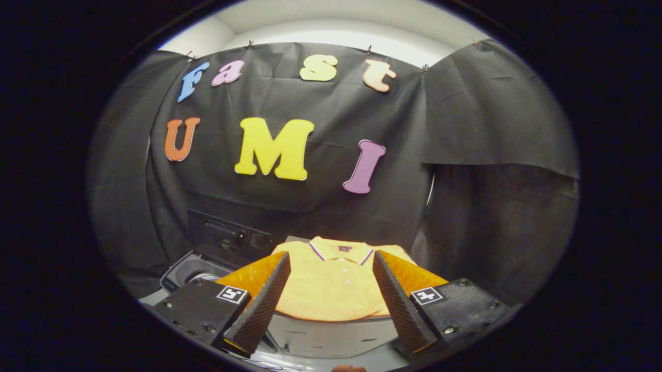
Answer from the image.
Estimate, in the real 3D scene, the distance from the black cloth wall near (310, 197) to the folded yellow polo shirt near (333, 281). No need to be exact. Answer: About 559 mm.
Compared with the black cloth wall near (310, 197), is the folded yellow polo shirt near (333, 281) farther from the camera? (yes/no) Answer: No.
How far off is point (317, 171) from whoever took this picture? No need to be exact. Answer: About 763 mm.
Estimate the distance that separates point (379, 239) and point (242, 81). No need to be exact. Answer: About 1263 mm.
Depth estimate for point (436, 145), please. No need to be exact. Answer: About 639 mm.
